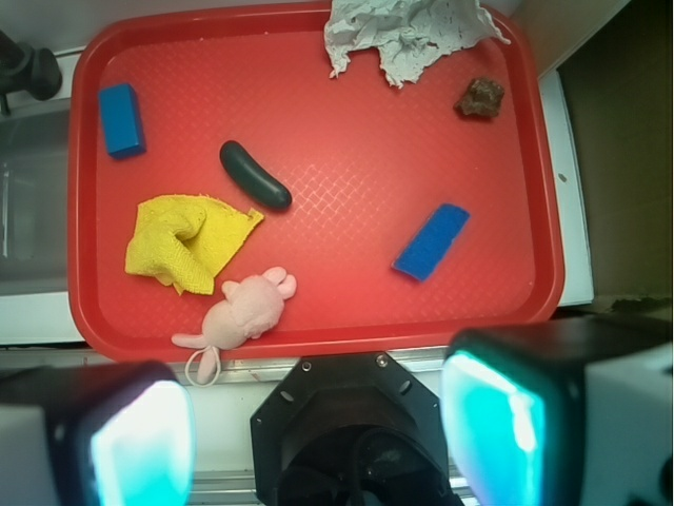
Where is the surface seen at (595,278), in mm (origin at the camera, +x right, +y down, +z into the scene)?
(256, 19, 306)

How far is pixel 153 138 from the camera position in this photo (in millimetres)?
305

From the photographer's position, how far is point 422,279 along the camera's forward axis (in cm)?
29.0

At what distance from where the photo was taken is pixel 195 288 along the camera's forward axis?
0.281m

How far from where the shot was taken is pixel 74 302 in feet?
0.918

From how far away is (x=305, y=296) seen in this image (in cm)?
29.5

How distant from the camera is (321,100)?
307 mm

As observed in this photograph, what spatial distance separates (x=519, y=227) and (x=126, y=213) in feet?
1.148

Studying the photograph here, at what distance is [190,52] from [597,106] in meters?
0.373

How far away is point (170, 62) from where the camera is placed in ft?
1.015

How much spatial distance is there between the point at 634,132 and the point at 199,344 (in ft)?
1.291

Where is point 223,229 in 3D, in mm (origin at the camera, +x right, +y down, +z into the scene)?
(-82, -24, 294)

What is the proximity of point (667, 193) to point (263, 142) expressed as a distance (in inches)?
12.70

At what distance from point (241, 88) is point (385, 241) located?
188 millimetres

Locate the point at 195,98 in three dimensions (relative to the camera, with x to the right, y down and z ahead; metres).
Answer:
(-0.112, -0.143, 0.306)

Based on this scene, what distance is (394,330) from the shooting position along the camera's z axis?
28.6cm

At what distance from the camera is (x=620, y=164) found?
0.272m

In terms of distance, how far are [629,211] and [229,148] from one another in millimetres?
338
